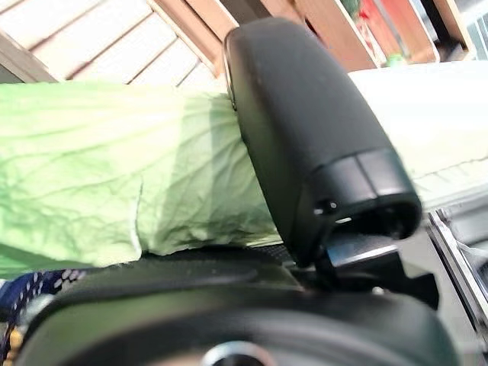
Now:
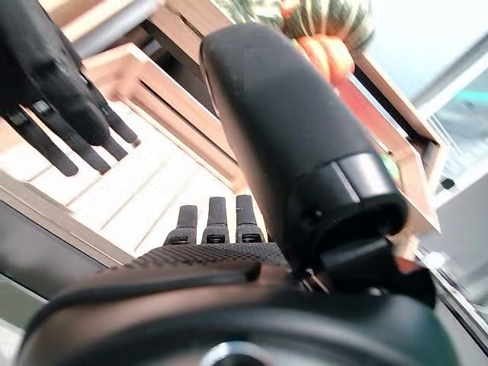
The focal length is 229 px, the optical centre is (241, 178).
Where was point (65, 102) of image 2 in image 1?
out of view
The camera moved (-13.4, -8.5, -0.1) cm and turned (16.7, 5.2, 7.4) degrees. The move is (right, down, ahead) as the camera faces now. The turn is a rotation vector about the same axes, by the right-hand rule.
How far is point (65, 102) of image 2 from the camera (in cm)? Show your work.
Same point in image 1: out of view, so can't triangulate
Depth by eye ≈ 14.5 cm
